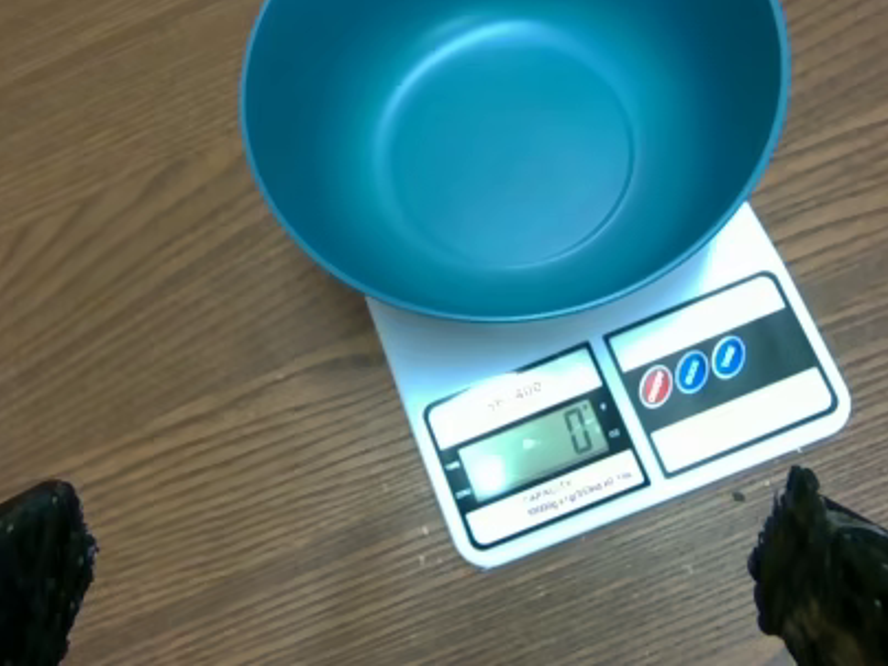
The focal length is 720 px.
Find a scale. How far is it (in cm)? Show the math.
Location: (583, 414)
Edge pixels: (415, 440), (800, 303)
Size in the image = sqrt((800 - 415)**2 + (440 - 303)**2) = 409 px
True size ~ 15.2 cm
Depth = focal length * true size / size in the image = 720 * 15.2 / 409 = 26.8 cm
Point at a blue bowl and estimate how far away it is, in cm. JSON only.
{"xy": [519, 60], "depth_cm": 29.1}
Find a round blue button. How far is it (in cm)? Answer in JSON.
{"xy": [730, 354], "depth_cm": 26.3}
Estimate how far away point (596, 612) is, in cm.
25.9
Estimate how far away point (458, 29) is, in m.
0.293
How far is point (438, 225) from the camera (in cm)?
27.9
